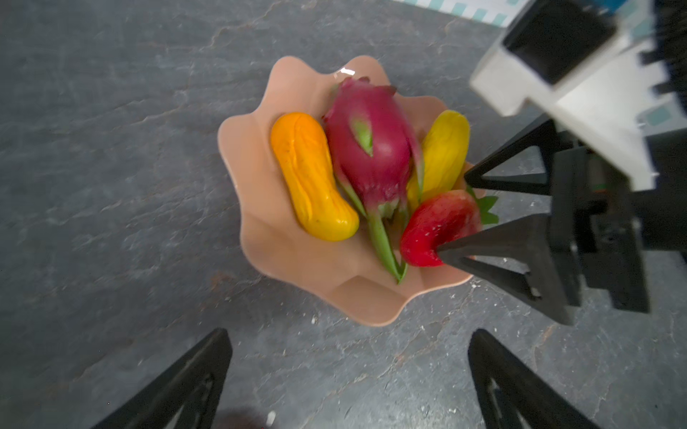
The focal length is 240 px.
1. What is the depth value of the glossy peach-pink scalloped fruit bowl located at (340,271), in millimetres? Just the number.
216
2. Jaw opening for the yellow bumpy oblong fruit located at (327,218), in millimetres? Just the number.
43
